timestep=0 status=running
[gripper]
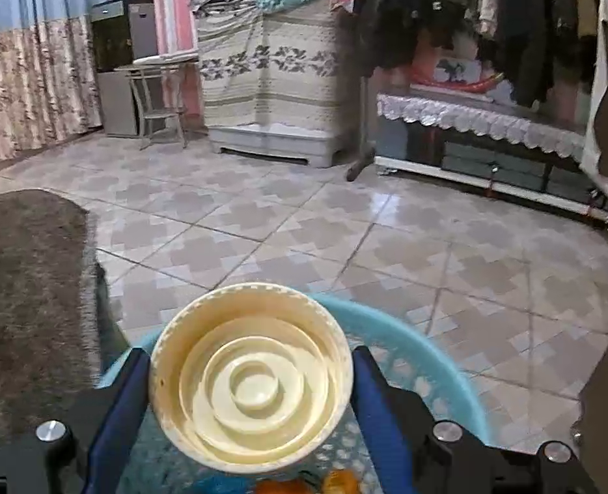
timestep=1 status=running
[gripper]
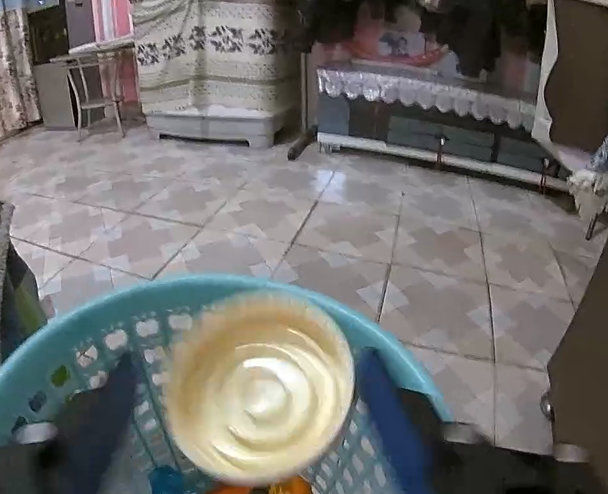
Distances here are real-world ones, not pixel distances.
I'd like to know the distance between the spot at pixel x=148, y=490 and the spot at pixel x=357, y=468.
166 millimeters

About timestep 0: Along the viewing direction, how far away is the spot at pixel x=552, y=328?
1012 millimeters

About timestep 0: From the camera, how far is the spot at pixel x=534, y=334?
993 millimeters

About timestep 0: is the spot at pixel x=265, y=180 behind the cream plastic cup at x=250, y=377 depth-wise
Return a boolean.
true

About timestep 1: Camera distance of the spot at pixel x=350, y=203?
1476 millimeters

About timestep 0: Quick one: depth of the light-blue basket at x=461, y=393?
241 millimeters

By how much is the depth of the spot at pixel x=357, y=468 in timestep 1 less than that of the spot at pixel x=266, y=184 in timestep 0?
1574 millimeters

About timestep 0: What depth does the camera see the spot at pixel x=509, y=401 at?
804 millimeters

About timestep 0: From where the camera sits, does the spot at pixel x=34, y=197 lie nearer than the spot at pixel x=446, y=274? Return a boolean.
true

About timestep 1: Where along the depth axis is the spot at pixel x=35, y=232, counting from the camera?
1226 millimeters

